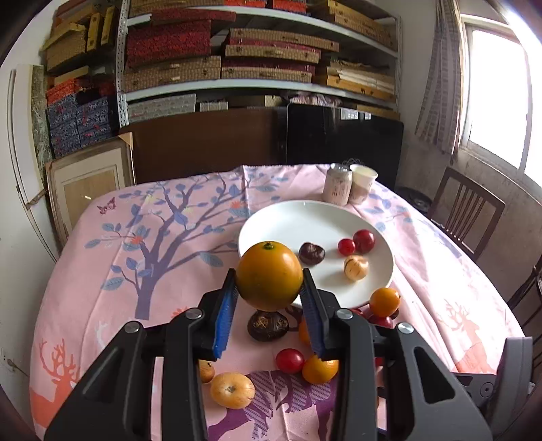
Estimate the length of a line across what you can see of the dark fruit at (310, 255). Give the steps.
Actual size: about 4.1 cm
Opposite edges: (298, 251), (323, 259)
Apparent size = sqrt((323 - 298)^2 + (259 - 251)^2) = 26 px
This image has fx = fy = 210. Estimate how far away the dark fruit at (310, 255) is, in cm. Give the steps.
Depth = focal length * actual size / apparent size = 210 * 4.1 / 26 = 33.1 cm
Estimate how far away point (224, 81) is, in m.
0.894
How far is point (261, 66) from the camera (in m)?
0.916
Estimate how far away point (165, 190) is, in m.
0.489
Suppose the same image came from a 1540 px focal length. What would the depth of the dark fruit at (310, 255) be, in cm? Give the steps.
Depth = focal length * actual size / apparent size = 1540 * 4.1 / 26 = 242.8 cm
